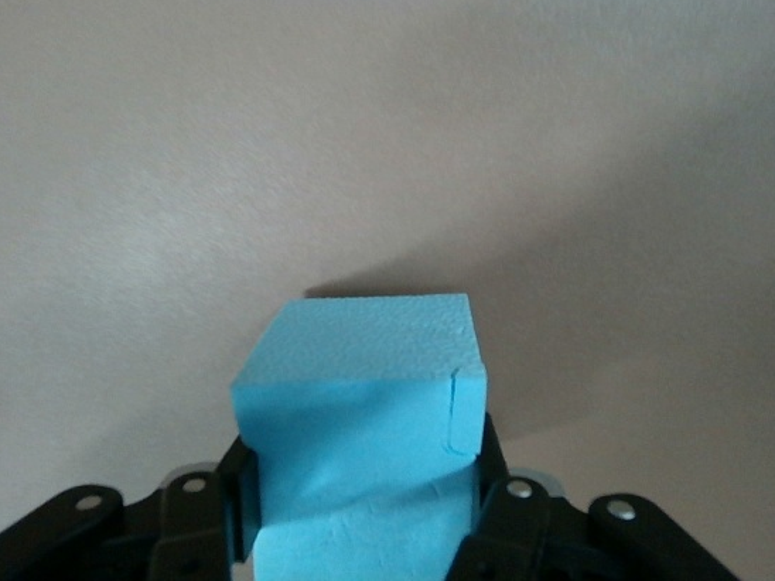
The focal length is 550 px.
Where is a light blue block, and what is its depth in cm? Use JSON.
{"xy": [359, 393], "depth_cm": 12.5}
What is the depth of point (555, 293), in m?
0.18
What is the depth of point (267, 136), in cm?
17.7
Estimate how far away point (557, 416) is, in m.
0.19
